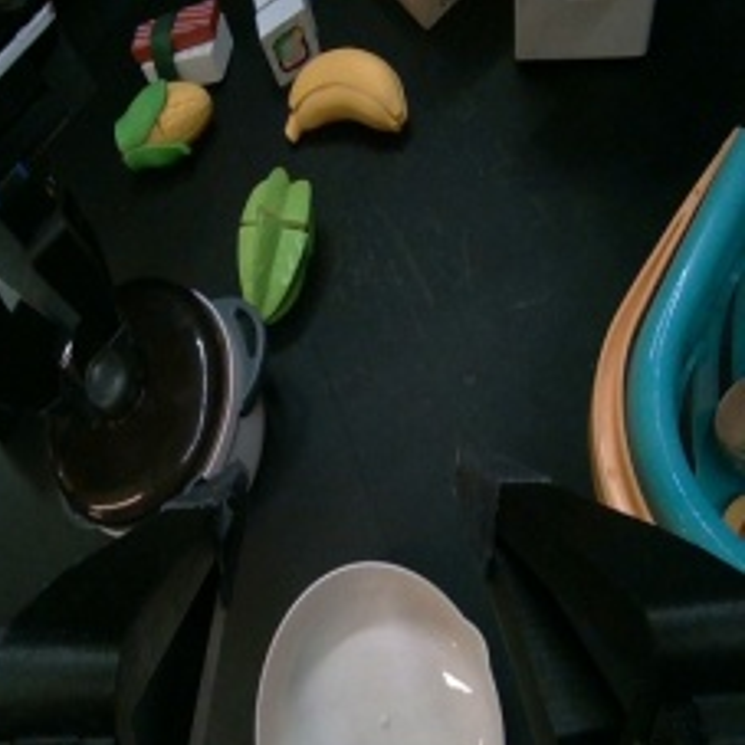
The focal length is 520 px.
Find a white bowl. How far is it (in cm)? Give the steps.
Pixel: (382, 694)
Opposite edges: (257, 699), (497, 699)
Size in the image = 497 - 257 = 240 px
Physical size ~ 11.1 cm
Distance = focal length * physical size / size in the image = 520 * 11.1 / 240 = 24.1 cm
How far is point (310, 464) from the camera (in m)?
0.292
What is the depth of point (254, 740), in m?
0.268
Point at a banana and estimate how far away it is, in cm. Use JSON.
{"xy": [349, 90], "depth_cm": 32.3}
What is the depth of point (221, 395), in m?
0.266
